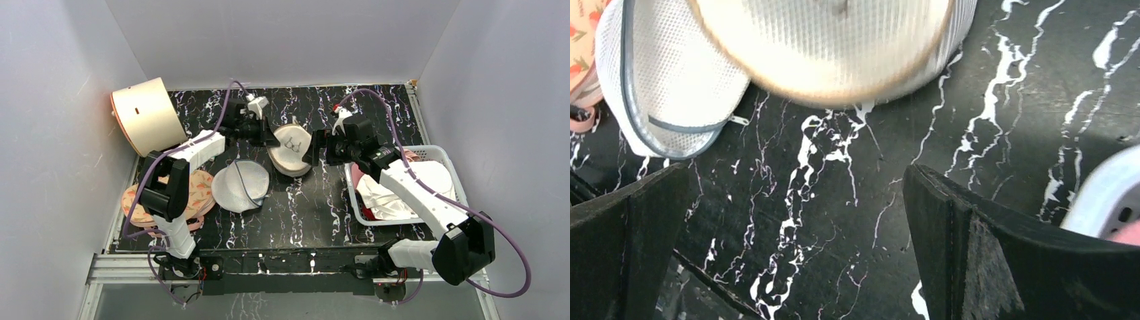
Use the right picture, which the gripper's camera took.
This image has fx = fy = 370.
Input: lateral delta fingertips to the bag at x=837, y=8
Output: right by 2.3 centimetres
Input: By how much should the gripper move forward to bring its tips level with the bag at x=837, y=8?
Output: approx. 10.9 centimetres
